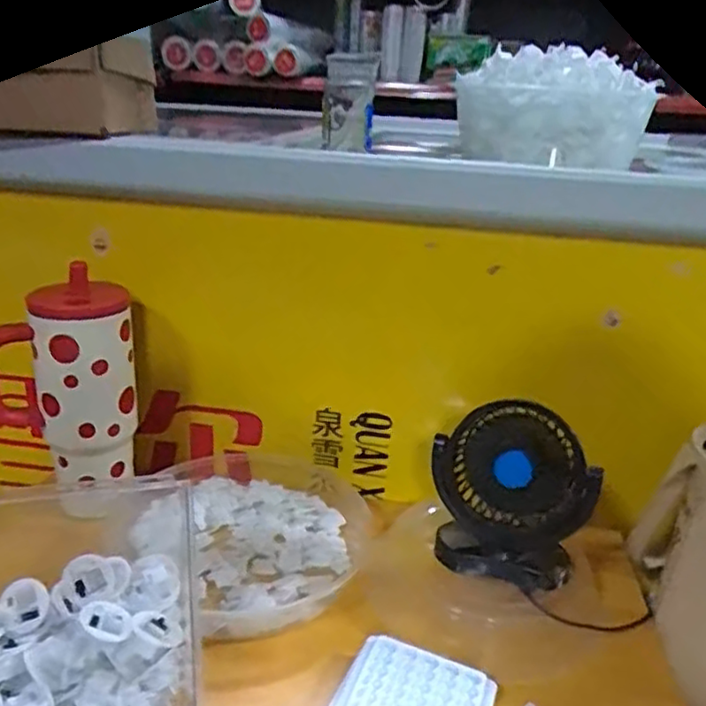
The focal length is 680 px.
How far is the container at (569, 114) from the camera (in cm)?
75.7
